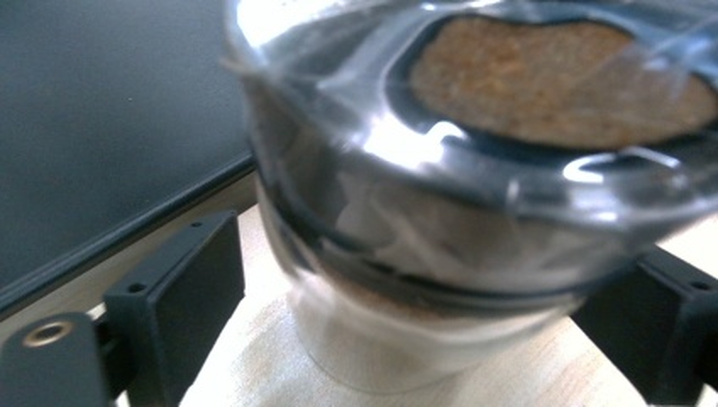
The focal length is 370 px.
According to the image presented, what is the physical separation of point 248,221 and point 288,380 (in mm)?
54

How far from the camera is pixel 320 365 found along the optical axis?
10.0 cm

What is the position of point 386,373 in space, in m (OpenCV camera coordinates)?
(0.007, 0.046, 0.099)

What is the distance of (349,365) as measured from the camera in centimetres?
9.9

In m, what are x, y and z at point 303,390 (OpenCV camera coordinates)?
(-0.016, 0.056, 0.109)

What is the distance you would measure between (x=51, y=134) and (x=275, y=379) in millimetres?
125

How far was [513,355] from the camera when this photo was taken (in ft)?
0.358

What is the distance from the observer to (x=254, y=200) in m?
0.137

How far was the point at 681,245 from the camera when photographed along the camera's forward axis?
0.134 m

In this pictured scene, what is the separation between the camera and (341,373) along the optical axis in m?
0.098

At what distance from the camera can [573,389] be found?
0.115 metres

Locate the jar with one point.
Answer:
[441,211]

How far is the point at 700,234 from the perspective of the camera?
142 millimetres

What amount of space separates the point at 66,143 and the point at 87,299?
6.7cm

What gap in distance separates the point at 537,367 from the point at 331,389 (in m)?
0.068
